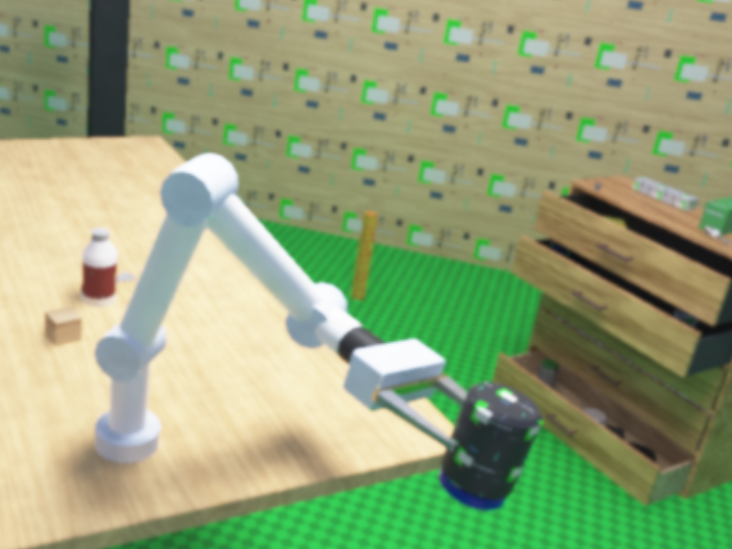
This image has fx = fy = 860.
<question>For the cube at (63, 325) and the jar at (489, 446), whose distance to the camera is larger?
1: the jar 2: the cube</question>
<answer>2</answer>
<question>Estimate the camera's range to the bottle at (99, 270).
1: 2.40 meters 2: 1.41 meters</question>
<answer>2</answer>
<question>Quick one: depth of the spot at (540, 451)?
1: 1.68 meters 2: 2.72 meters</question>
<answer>2</answer>
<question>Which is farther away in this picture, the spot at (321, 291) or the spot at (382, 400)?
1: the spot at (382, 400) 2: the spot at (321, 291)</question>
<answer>2</answer>
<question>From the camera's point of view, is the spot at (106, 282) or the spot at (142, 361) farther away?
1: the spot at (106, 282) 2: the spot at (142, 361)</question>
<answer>1</answer>
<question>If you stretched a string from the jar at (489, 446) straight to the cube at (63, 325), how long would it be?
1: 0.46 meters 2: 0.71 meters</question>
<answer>2</answer>
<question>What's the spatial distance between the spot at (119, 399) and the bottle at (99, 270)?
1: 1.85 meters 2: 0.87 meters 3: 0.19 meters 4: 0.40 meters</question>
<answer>4</answer>
